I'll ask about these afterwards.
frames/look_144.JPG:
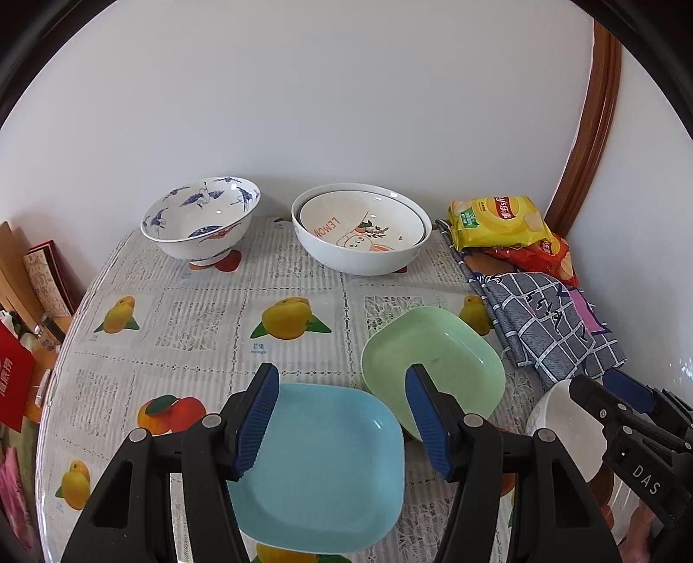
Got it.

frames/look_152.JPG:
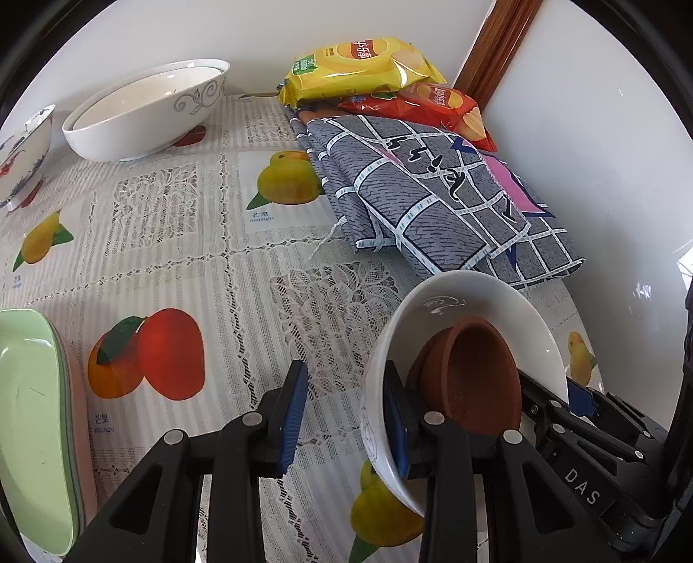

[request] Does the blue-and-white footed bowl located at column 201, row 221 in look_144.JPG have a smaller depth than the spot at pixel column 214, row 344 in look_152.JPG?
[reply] nope
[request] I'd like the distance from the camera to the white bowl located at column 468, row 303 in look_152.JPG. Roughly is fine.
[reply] ~128 millimeters
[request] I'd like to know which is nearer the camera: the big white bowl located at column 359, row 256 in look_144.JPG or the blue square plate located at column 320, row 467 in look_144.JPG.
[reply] the blue square plate
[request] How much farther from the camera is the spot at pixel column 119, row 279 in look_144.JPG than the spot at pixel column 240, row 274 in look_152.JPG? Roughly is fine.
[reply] 158 millimeters
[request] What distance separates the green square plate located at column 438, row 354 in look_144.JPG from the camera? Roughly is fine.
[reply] ~287 millimeters
